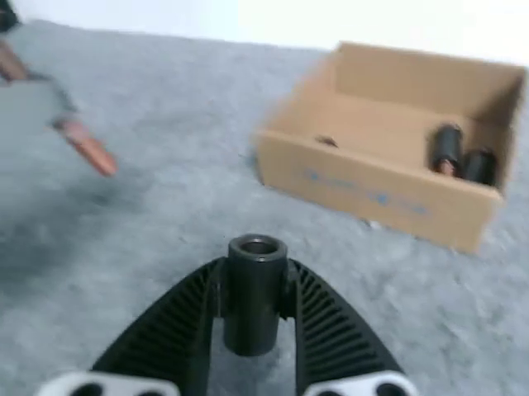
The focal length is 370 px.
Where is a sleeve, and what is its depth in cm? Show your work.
Pixel: (252, 301)
Edge pixels: (240, 355), (261, 234)
Size in pixels = sqrt((261 - 240)^2 + (355 - 234)^2) = 123 px
Real size: about 4.2 cm
Depth = focal length * real size / size in pixels = 370 * 4.2 / 123 = 12.6 cm
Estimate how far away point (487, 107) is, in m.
0.308
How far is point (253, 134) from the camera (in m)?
0.338
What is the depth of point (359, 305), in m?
0.210
